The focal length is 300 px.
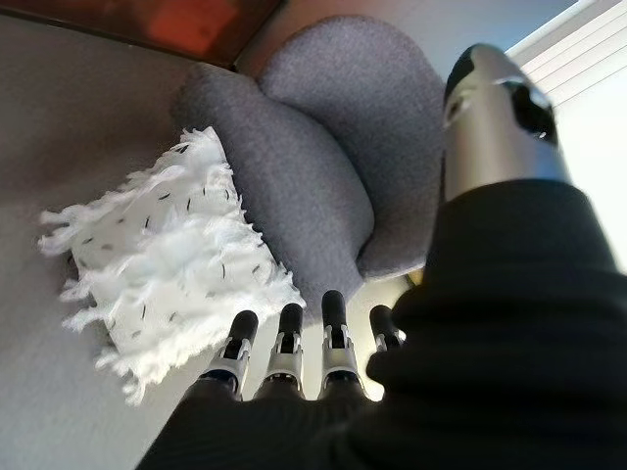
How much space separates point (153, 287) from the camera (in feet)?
1.777

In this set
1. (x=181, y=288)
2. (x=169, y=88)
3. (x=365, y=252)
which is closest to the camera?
(x=181, y=288)

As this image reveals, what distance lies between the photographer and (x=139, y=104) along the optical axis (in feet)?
3.231

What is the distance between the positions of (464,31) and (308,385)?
4.432 ft

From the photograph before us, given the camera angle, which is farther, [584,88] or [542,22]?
[584,88]

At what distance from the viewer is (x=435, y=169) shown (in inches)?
38.24

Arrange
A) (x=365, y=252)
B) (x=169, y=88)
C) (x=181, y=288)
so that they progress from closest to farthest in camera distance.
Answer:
(x=181, y=288)
(x=365, y=252)
(x=169, y=88)

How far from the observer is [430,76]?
0.976 metres

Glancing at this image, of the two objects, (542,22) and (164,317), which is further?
(542,22)

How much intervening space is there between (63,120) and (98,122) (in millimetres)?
86

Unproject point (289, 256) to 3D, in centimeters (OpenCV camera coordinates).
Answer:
(-3.7, 3.5, 63.0)

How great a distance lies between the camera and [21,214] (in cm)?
62.3

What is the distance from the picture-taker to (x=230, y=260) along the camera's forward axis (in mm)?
558

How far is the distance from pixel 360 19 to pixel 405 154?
0.419 m

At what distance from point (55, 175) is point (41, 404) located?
0.493 meters

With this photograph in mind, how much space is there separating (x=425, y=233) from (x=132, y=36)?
47.78 inches

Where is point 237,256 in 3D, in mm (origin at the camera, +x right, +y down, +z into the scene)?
(-131, 32, 566)

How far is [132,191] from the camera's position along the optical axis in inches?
21.74

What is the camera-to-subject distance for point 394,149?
1036 millimetres

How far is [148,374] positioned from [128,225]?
12.22 inches

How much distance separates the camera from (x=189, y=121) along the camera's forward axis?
0.653m

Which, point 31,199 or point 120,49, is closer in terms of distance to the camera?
point 31,199

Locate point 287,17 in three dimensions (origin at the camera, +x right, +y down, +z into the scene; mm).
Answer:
(-87, -988, 1338)
